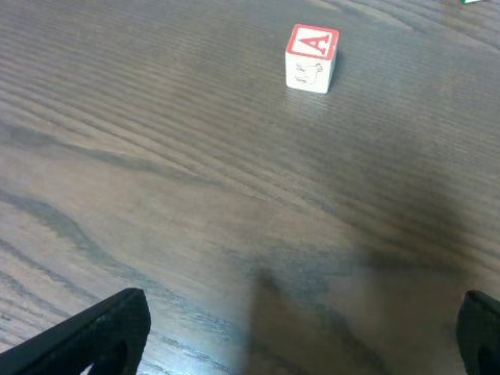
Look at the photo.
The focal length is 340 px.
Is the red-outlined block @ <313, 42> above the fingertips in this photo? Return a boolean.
true
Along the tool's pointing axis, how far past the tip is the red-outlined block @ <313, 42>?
6.7 inches
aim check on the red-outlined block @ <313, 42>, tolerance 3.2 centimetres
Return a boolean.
false
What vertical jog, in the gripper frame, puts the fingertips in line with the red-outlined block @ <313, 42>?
up: 2.4 inches
